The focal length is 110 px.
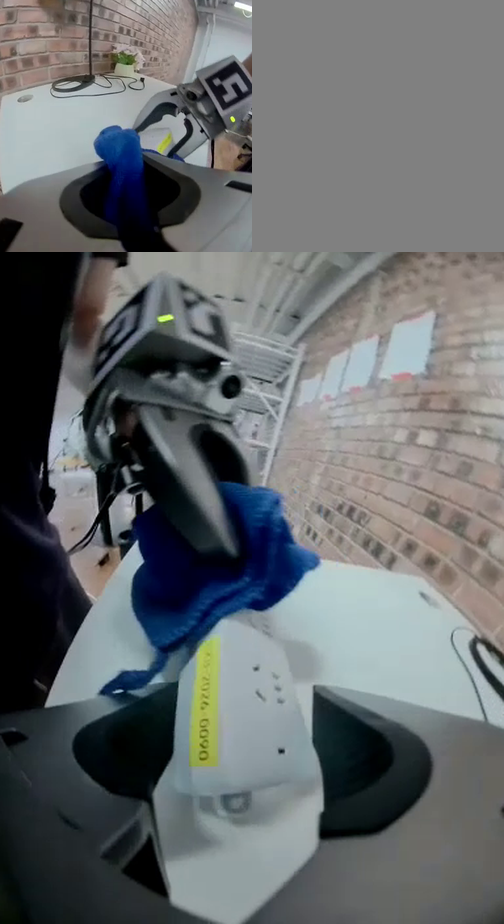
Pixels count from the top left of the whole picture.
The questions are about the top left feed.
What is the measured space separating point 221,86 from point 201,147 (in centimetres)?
17.2

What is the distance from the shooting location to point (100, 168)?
3.50 inches

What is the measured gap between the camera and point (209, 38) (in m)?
1.858

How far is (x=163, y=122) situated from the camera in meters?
0.299

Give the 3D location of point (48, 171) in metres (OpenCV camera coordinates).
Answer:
(-0.121, 0.078, 0.146)

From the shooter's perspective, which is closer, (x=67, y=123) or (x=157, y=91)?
(x=67, y=123)

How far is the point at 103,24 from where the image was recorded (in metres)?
0.391

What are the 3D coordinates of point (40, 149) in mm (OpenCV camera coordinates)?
(-159, 51, 170)

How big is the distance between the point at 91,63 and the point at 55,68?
164 mm

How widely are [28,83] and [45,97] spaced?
14.6 cm

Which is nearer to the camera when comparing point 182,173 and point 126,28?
point 182,173

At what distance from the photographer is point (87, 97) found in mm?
345

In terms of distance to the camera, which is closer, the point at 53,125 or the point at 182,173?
the point at 182,173

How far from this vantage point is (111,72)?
640mm

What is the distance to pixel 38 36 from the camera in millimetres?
235

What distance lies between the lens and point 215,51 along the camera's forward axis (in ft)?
6.450

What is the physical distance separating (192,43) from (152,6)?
8.589 feet

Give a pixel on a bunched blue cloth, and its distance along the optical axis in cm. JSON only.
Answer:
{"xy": [120, 159], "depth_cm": 9.6}
